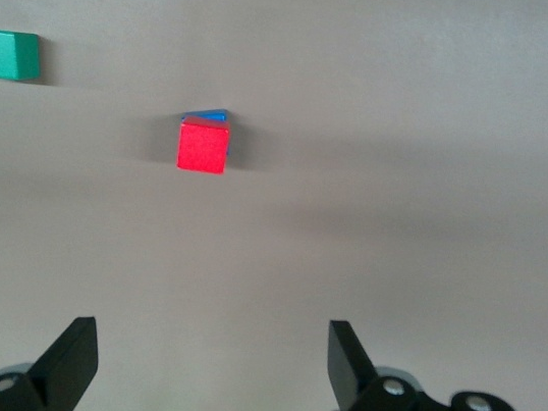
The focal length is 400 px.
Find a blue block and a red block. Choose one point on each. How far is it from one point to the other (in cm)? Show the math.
Blue block: pixel (218, 115), depth ≈ 45.4 cm
Red block: pixel (202, 147), depth ≈ 40.6 cm
Gap across the image ≈ 4.3 cm
Depth gap = 45.4 − 40.6 = 4.8 cm
Total distance = √(gap across the image² + depth gap²) = √(4.3² + 4.8²) = 6.4 cm
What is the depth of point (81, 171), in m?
0.508
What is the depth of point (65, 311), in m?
0.570
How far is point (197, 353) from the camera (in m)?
0.596
